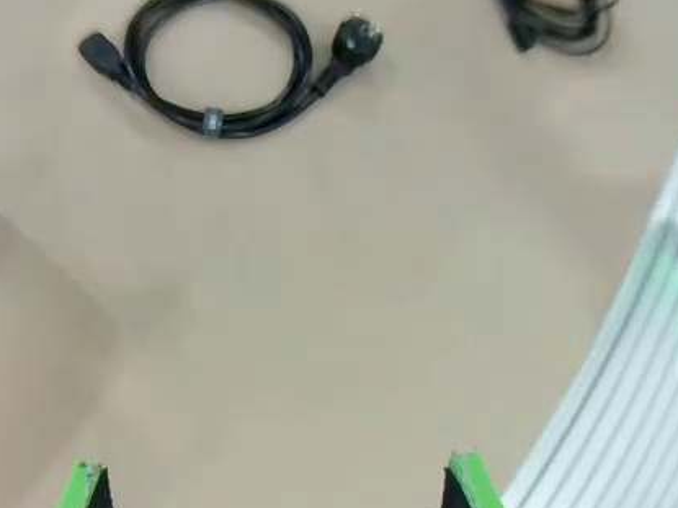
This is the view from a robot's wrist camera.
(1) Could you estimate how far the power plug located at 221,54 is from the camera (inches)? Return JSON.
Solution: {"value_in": 17.4}
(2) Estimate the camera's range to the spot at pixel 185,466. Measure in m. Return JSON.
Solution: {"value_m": 0.365}
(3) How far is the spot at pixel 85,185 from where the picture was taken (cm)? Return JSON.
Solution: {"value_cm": 39.3}
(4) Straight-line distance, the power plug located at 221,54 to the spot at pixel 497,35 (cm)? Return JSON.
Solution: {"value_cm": 25.1}
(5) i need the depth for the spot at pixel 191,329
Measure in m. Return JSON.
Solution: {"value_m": 0.388}
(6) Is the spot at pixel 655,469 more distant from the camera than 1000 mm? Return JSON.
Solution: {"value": false}
